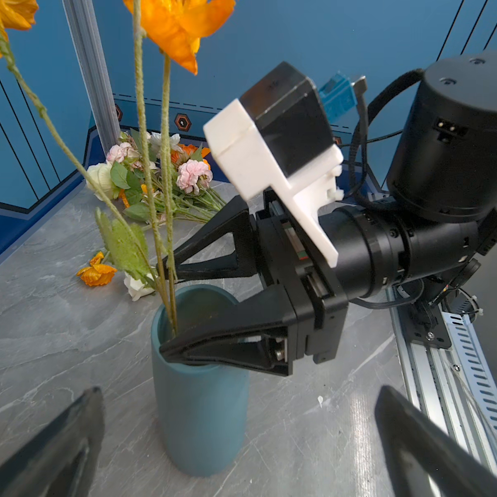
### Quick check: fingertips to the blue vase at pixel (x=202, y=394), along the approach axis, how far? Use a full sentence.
The along-axis distance from the fingertips to the blue vase at pixel (x=202, y=394) works out to 7.1 centimetres.

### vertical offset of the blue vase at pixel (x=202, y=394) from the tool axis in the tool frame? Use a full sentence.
In the gripper's frame, the vertical correction needed to align with the blue vase at pixel (x=202, y=394) is 9.1 centimetres down.

